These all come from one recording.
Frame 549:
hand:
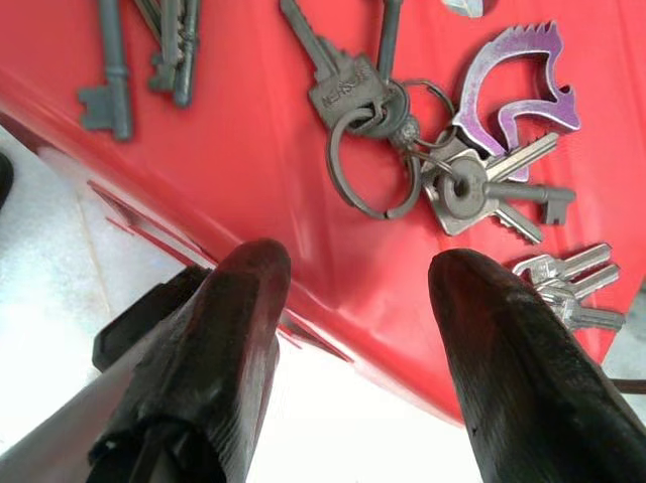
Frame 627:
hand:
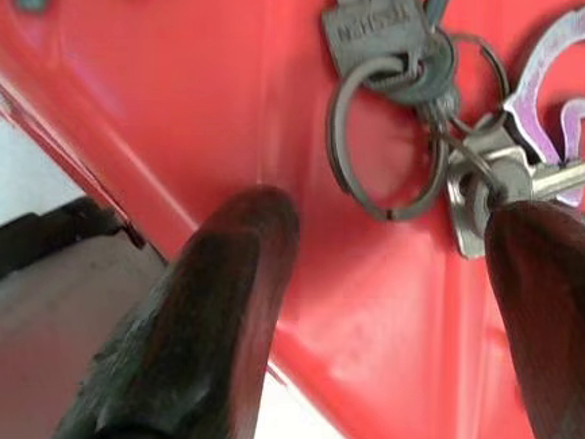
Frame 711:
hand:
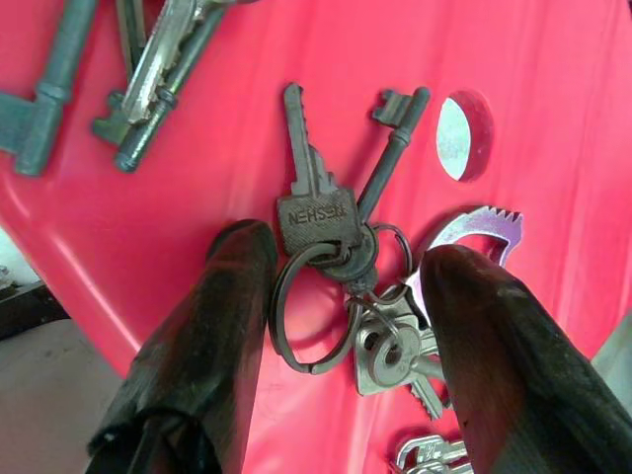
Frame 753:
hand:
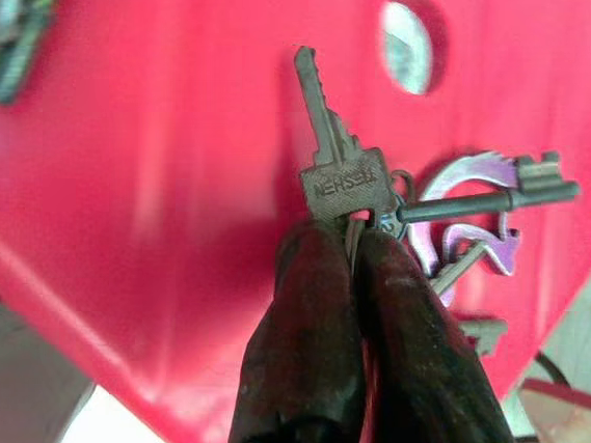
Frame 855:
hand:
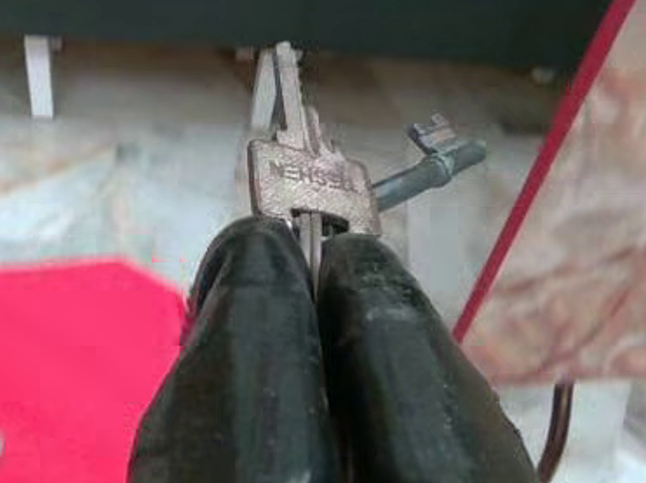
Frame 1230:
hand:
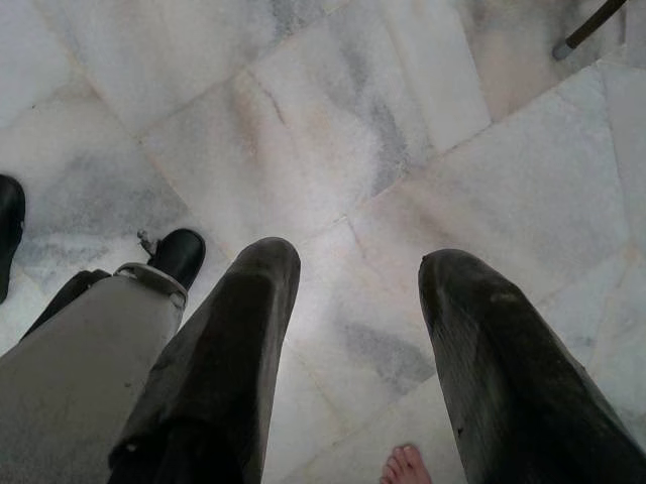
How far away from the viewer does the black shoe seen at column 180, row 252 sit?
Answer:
~62.7 centimetres
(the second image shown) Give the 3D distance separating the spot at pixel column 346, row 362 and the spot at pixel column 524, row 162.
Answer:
~6.3 centimetres
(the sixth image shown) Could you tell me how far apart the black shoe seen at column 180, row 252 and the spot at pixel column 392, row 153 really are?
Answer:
~37.4 centimetres
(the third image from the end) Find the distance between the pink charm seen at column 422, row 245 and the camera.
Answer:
~12.7 centimetres
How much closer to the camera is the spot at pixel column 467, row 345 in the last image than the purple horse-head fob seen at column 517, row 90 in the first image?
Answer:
7.6 centimetres
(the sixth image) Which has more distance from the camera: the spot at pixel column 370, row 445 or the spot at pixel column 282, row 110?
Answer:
the spot at pixel column 370, row 445
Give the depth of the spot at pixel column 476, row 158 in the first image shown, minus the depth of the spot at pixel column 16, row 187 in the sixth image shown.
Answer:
-46.0 centimetres
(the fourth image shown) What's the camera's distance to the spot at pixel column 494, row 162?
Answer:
~13.5 centimetres
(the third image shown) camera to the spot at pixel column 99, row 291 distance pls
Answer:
~8.9 centimetres
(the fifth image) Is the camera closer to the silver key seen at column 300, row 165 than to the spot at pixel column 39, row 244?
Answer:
yes
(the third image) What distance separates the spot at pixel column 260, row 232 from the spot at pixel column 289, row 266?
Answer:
~1.1 centimetres
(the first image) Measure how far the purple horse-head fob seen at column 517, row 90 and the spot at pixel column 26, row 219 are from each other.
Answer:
~54.7 centimetres
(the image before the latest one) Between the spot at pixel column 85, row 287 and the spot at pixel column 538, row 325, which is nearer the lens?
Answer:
the spot at pixel column 85, row 287
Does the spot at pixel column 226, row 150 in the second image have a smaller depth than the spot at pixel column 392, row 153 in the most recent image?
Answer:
yes
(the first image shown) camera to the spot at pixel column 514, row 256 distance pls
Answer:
~14.6 centimetres
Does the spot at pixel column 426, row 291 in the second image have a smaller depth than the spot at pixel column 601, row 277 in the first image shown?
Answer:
yes
